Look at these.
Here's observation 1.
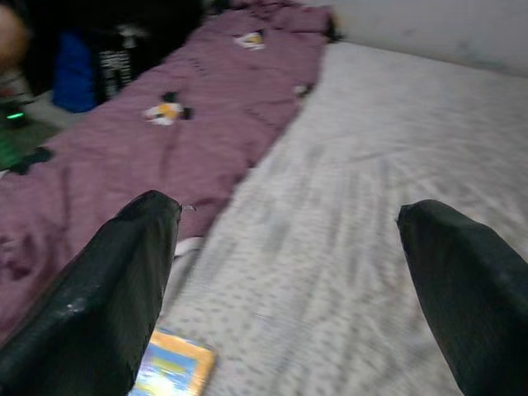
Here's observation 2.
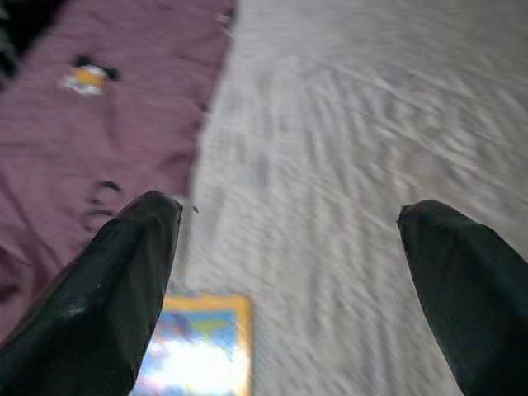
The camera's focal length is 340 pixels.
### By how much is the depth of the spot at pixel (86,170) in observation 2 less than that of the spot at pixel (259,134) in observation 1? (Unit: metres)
0.234 m.

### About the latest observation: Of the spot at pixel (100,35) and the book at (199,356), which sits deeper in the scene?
The spot at pixel (100,35).

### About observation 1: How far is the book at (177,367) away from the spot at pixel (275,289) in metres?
0.162 m.

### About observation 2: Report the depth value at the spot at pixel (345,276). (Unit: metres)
0.420 m.

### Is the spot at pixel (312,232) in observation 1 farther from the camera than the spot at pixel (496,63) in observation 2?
No.

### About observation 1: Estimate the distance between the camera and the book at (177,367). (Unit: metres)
0.381 m.

